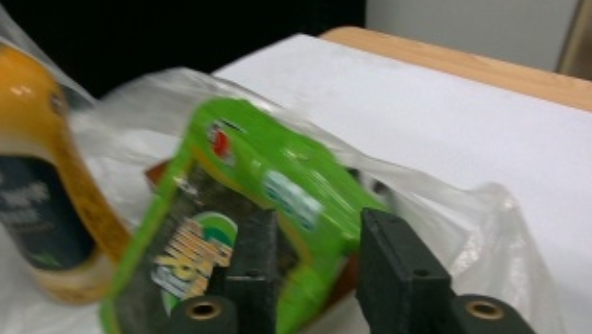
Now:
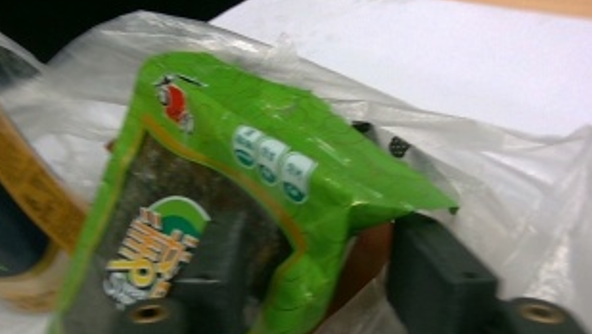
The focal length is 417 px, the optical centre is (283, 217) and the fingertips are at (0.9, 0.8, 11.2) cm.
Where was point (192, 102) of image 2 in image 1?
[234, 145]
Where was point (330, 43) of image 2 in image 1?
[330, 97]
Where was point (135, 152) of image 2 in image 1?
[184, 174]
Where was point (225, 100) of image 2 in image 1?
[259, 147]
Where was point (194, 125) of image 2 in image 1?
[234, 163]
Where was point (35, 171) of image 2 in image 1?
[92, 188]
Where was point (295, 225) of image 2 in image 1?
[304, 246]
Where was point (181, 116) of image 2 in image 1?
[224, 153]
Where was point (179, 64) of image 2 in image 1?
[223, 112]
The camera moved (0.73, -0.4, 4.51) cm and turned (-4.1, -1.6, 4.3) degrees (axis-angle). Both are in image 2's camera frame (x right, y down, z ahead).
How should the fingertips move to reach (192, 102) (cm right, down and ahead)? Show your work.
Same point in image 1: (234, 145)
Lens distortion: small
With the camera's turn undone = (234, 145) rotated by (4.1, 1.6, -4.3) degrees = (239, 118)
Parallax in x = 239 - 192 = 47 px
Pixels from centre = 239 - 283 = -44 px
Depth = (focal length × move right - pixels from centre × move ahead) / parallax = (417 × 0.73 - (-44) × 4.51) / 47 = (304.41 - (-198.44)) / 47 = 502.85 / 47 = 10.7 cm
Right of the camera = (x - centre x) × depth / focal length = (192 - 283) × 10.7 / 417 = -2.3 cm
Down from the camera = (y - centre y) × depth / focal length = (102 - 217) × 10.7 / 417 = -3.0 cm
From the fingertips = (right, down, depth) - fingertips = (-2.3, -3.0, 10.7) - (0.9, 0.8, 11.2) = (-3.2, -3.8, -0.5) cm
Would closing now pinch that exact spot? no
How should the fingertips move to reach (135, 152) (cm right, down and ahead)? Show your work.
Same point in image 1: (184, 174)
Lens distortion: small
With the camera's turn undone = (184, 174) rotated by (4.1, 1.6, -4.3) degrees = (191, 151)
Parallax in x = 191 - 135 = 56 px
Pixels from centre = 191 - 283 = -92 px
Depth = (focal length × move right - pixels from centre × move ahead) / parallax = (417 × 0.73 - (-92) × 4.51) / 56 = (304.41 - (-414.92)) / 56 = 719.33 / 56 = 12.8 cm
Right of the camera = (x - centre x) × depth / focal length = (135 - 283) × 12.8 / 417 = -4.5 cm
Down from the camera = (y - centre y) × depth / focal length = (152 - 217) × 12.8 / 417 = -2.0 cm
From the fingertips = (right, down, depth) - fingertips = (-4.5, -2.0, 12.8) - (0.9, 0.8, 11.2) = (-5.4, -2.8, 1.6) cm
Would closing now pinch that exact spot? no
